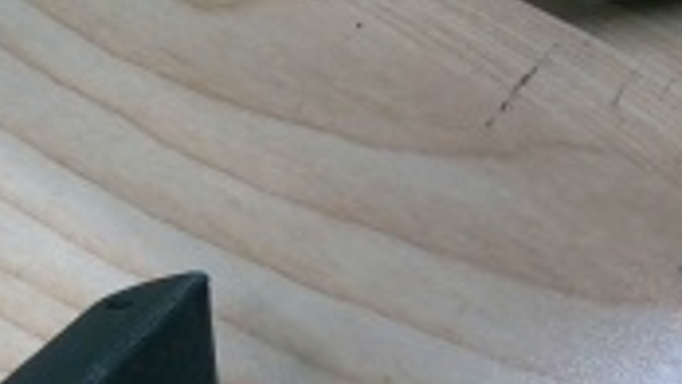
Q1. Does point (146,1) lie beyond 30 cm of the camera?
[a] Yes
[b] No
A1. b

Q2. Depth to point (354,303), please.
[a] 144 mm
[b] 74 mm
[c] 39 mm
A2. a

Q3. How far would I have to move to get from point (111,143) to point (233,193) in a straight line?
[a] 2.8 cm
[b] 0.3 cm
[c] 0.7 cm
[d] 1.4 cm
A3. a

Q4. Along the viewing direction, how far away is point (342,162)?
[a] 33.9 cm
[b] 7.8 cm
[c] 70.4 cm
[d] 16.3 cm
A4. d

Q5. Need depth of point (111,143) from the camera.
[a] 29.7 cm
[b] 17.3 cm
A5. b

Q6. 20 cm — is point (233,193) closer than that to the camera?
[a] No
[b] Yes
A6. b

